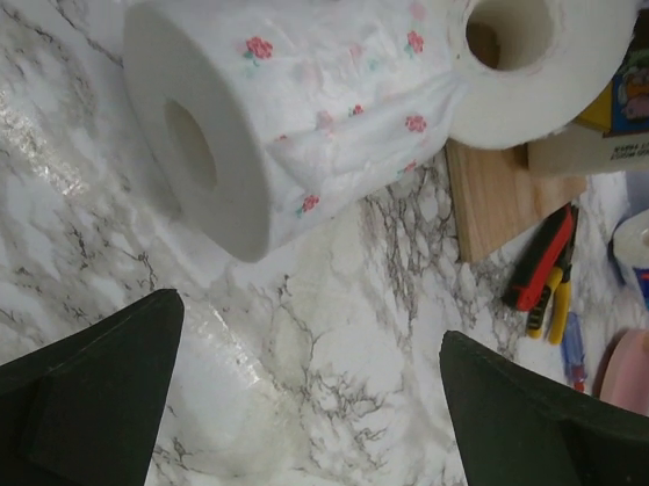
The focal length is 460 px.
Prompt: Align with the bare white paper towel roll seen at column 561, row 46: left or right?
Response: right

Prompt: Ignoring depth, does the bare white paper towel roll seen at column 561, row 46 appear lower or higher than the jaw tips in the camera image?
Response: higher

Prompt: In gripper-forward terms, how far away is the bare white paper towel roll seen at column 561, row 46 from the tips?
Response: 14.4 centimeters

